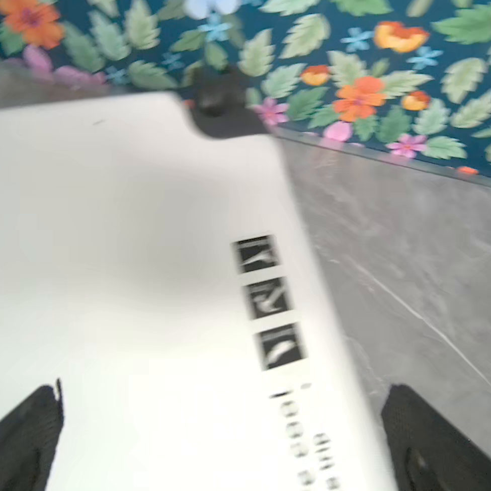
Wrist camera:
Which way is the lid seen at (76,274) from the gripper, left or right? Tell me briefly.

The lid seen at (76,274)? left.

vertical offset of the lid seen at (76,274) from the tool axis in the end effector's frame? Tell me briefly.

It's 41 mm down in the gripper's frame.

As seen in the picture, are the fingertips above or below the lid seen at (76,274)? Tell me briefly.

In the picture, the fingertips are below the lid seen at (76,274).

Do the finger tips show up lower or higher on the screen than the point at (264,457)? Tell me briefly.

The finger tips are higher in the camera image.

